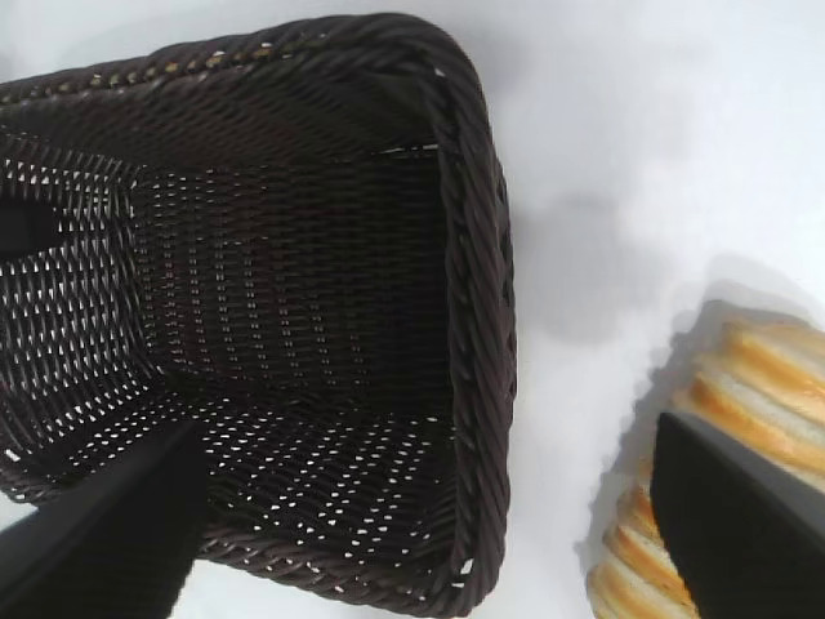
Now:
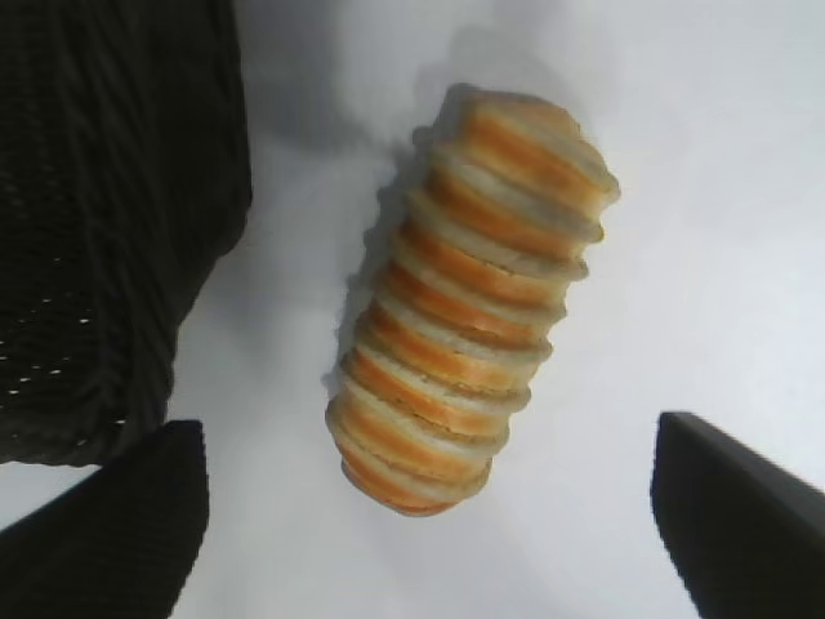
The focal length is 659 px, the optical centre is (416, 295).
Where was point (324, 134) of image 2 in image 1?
[589, 335]
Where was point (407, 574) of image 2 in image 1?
out of view
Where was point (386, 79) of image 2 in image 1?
[647, 293]
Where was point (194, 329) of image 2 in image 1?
hidden
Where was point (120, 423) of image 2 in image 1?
[460, 586]
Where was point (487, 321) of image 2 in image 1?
hidden
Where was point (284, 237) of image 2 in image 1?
[547, 417]
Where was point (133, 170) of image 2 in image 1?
[495, 401]
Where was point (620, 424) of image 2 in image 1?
out of view
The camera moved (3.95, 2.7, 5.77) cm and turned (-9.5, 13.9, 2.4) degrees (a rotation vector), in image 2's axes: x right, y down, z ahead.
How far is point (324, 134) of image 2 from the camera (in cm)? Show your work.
Match in image 1: (589, 335)
Lens distortion: small
Corrected for the turn = (589, 335) rotated by (9.5, -13.9, -2.4) degrees = (425, 222)
Parallax in x = 425 - 324 = 101 px
Pixels from centre = 425 - 416 = 9 px
Depth = (focal length × move right - pixels from centre × move ahead) / parallax = (659 × 3.95 - 9 × 5.77) / 101 = (2603.05 - 51.93) / 101 = 2551.12 / 101 = 25.3 cm
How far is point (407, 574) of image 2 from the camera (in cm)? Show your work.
Match in image 1: out of view, so can't triangulate
Depth ≈ 29.6 cm
